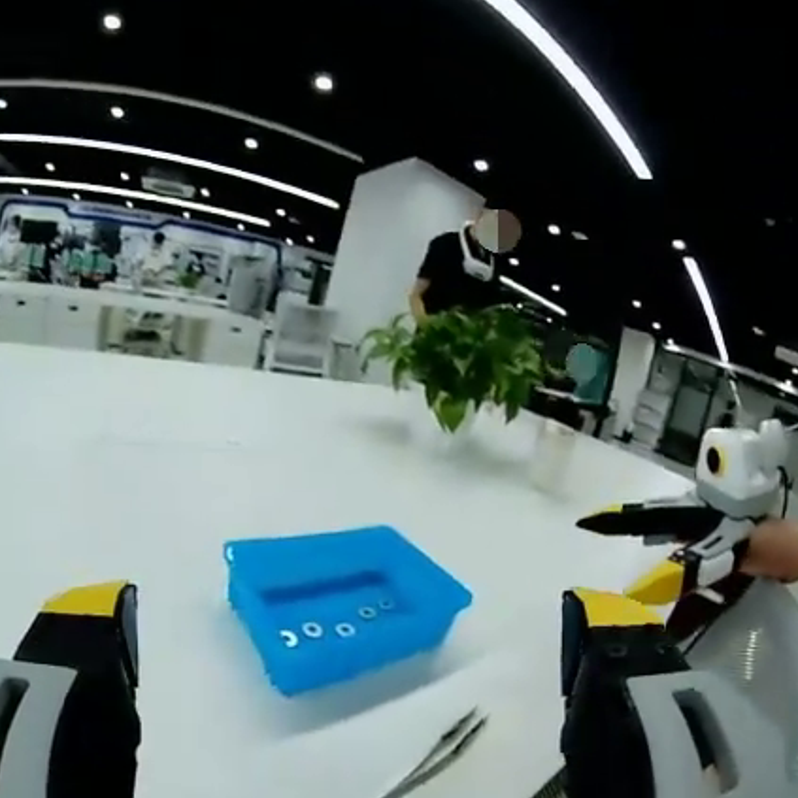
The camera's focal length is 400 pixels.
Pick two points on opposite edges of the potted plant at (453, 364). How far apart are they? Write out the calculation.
Real size: about 24.5 cm
Opposite edges: (450, 312), (458, 429)
Apparent size = sqrt((458 - 450)^2 + (429 - 312)^2) = 117 px
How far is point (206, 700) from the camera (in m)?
0.184
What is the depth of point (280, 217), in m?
5.032
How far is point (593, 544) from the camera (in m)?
0.530
